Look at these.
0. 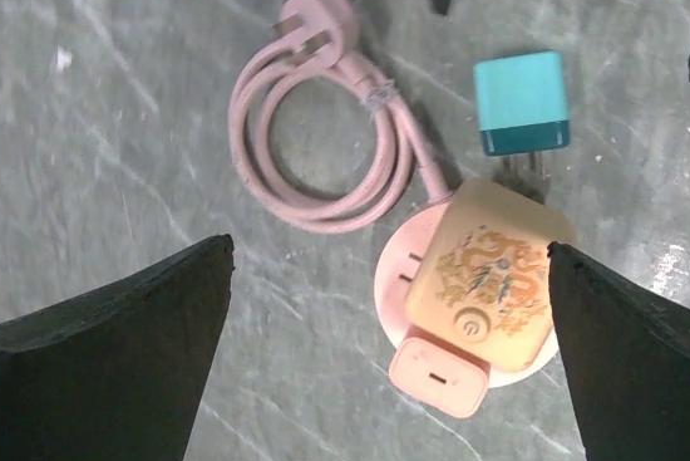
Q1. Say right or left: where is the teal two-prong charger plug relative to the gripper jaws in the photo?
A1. right

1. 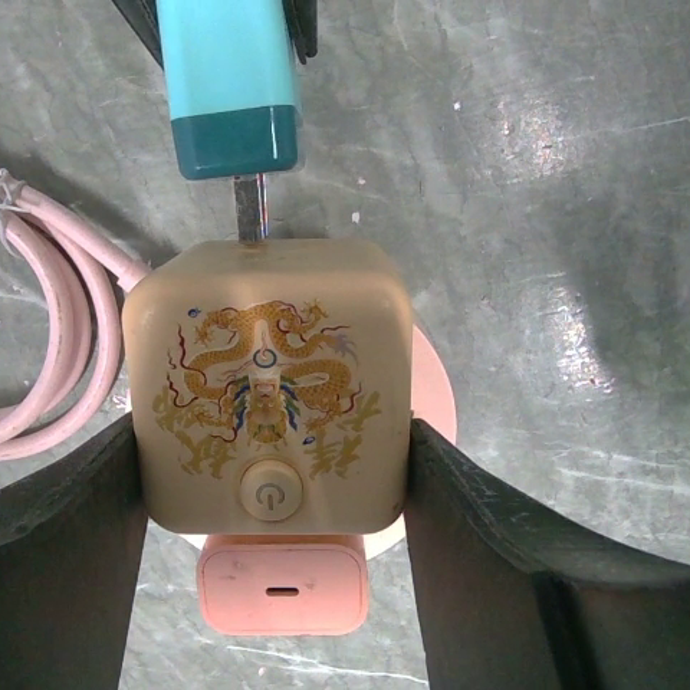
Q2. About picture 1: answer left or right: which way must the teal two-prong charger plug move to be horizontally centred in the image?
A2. right

